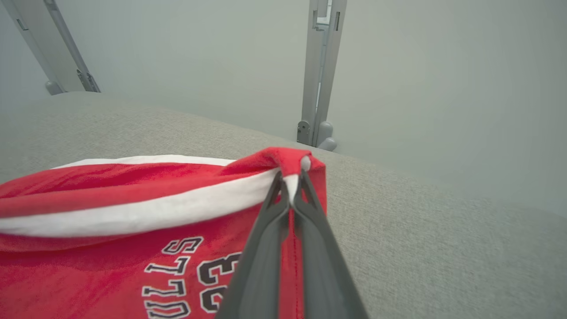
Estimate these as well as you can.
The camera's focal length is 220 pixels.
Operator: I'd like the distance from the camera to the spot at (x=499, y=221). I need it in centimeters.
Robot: The depth is 24.1 cm.
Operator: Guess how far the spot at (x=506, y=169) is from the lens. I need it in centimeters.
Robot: It's roughly 48.4 cm from the lens.
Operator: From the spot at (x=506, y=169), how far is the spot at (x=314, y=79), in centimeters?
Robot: Around 49.0 cm, point to point.
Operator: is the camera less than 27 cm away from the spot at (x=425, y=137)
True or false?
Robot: False.
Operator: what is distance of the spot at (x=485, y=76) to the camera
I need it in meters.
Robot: 0.408 m.
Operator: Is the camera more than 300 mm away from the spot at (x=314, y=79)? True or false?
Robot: True.
